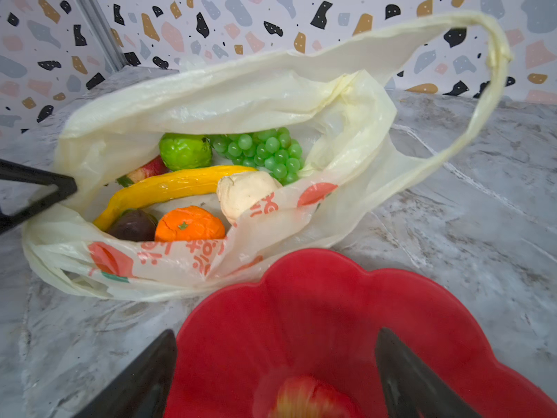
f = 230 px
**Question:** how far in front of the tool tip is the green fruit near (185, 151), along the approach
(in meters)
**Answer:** About 0.239 m.

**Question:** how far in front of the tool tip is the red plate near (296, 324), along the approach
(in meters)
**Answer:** About 0.076 m.

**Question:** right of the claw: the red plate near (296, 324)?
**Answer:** Yep.

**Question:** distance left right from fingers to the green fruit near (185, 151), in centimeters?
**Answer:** Left: 12.1 cm.

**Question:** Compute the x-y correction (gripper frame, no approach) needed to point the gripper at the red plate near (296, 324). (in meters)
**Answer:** Right: 0.016 m; down: 0.086 m.

